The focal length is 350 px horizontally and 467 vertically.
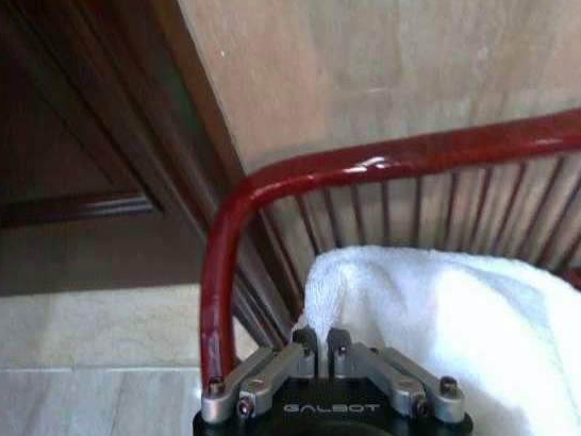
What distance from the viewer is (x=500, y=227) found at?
26.7 centimetres

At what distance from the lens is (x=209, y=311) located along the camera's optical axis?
20.4 centimetres

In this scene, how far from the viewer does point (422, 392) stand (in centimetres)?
12.8

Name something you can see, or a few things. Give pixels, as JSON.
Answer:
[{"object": "hamper", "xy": [405, 162]}, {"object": "towel", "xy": [469, 325]}]

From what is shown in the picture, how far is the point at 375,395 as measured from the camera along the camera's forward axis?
0.452 ft

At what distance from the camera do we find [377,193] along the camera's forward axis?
25.1 cm

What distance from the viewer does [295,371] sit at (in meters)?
0.16

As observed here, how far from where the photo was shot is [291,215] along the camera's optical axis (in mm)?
271

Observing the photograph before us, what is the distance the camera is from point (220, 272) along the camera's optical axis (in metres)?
0.21

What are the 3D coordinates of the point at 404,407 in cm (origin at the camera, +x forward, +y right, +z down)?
(12.9, 4.4, 5.4)

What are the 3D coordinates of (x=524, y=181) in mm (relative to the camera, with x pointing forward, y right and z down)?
(231, 161, -19)
